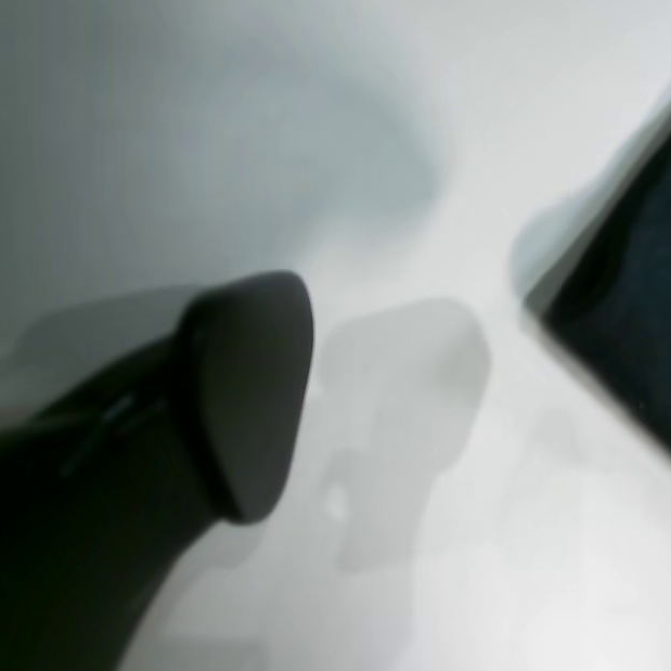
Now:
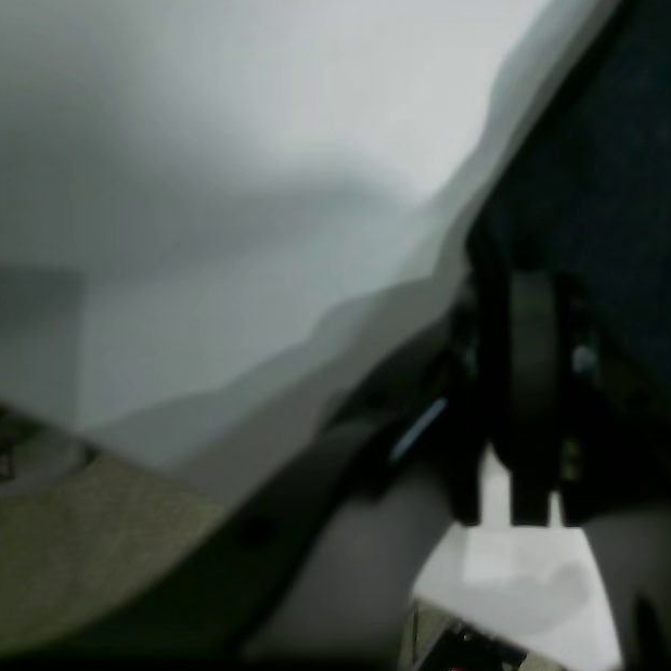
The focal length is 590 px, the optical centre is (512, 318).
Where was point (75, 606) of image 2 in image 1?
out of view
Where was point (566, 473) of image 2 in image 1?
on the gripper
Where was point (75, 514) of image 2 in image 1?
out of view
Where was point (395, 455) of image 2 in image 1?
on the gripper
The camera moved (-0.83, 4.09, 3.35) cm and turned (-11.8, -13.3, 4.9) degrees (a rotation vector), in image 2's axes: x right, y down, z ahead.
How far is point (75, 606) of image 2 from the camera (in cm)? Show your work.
In image 1: out of view, so can't triangulate
Estimated depth ≈ 75.9 cm
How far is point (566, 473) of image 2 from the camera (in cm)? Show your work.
In image 1: it moves with the camera, so can't triangulate
Estimated depth ≈ 9.8 cm
